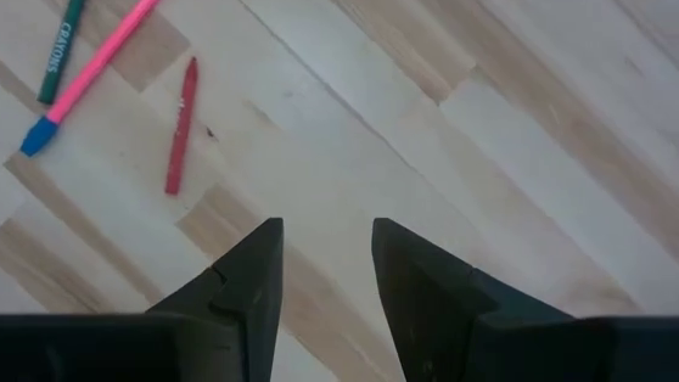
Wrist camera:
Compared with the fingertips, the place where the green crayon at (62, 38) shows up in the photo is higher.
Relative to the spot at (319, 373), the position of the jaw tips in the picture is higher.
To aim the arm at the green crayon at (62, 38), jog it 15 centimeters to the left and 4 centimeters up.
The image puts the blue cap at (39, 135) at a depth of 23 centimeters.
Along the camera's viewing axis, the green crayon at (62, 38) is 24 centimeters out.
